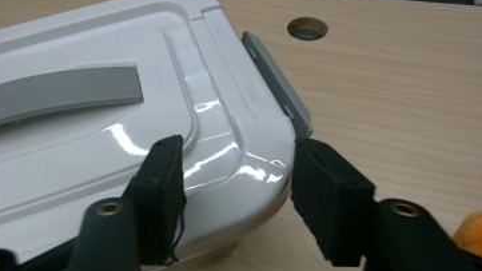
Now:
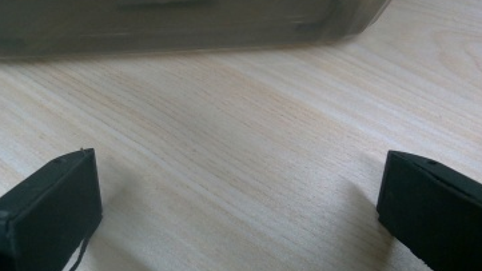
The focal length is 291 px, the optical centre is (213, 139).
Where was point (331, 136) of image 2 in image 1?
out of view
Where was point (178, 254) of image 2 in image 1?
out of view
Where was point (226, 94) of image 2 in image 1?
out of view
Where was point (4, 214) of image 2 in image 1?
on the gripper
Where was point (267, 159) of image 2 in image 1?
out of view
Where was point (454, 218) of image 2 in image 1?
on the gripper
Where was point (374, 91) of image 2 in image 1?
out of view
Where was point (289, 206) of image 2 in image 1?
out of view
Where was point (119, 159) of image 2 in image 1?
out of view
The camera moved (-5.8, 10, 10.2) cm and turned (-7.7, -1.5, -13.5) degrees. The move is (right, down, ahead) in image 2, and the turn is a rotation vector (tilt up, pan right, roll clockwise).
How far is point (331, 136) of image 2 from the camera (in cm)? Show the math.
In image 1: out of view, so can't triangulate
Depth: about 11.1 cm
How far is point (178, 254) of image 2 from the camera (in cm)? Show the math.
In image 1: out of view, so can't triangulate
Depth: about 9.2 cm
